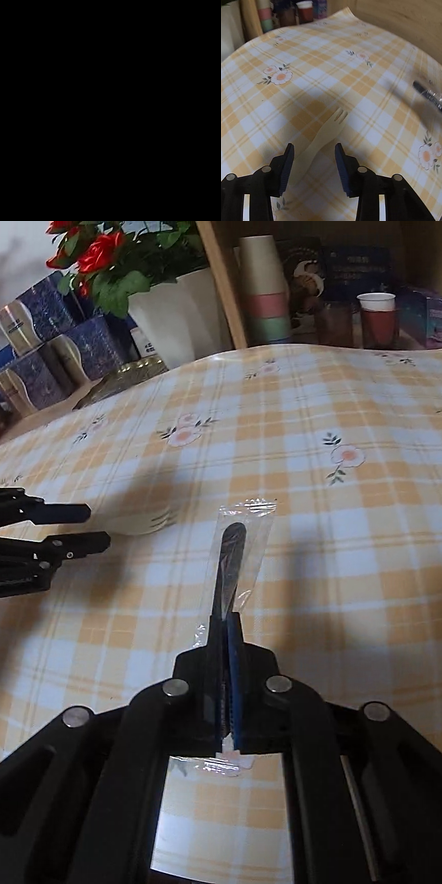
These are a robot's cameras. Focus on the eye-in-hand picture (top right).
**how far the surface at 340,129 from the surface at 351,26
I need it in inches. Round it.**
17 in

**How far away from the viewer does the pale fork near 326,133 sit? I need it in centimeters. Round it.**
The pale fork near 326,133 sits about 15 cm away.

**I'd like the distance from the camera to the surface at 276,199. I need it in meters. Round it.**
0.10 m from the camera.

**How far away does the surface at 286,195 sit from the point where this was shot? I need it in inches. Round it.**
It's about 4 in away.

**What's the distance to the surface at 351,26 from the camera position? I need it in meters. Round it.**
That's 0.39 m.

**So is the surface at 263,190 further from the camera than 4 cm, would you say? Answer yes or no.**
Yes

